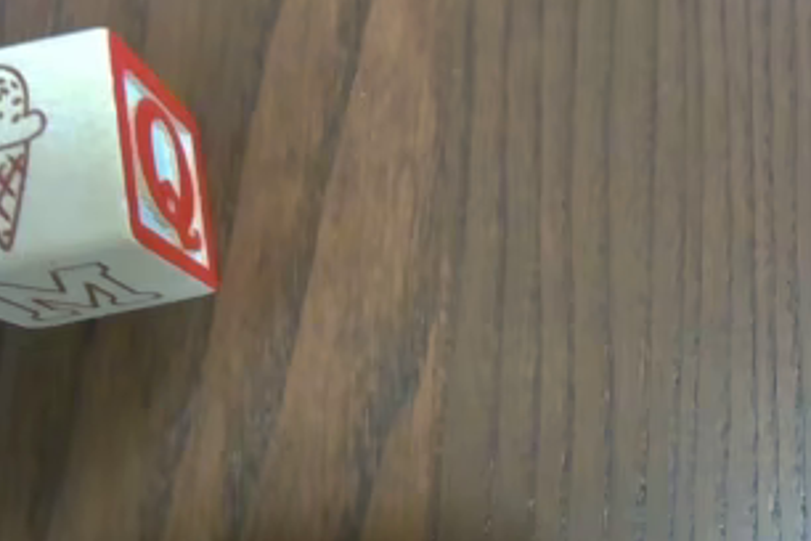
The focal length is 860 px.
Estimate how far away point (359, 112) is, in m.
0.14
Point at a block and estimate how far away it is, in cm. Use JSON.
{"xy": [54, 208], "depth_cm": 10.6}
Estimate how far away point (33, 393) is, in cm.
13.3
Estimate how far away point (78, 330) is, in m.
0.13
